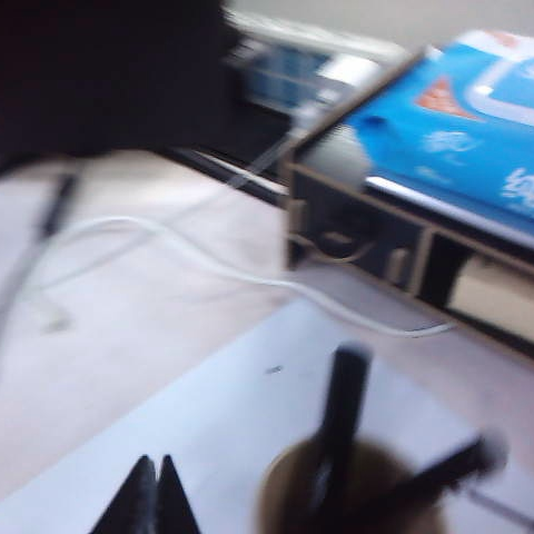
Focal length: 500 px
### how far is the tan paper cup at (x=350, y=498) off the gripper centerline, left or right?
Options: 3 in to the left | 3 in to the right
3 in to the right

### How far away along the pointing direction is the tan paper cup at (x=350, y=498) from the gripper fingertips?
Options: 5 in | 3 in
3 in

### For the tool to point directly at the tan paper cup at (x=350, y=498), does it move up or down in the camera picture?
Options: down | up
down

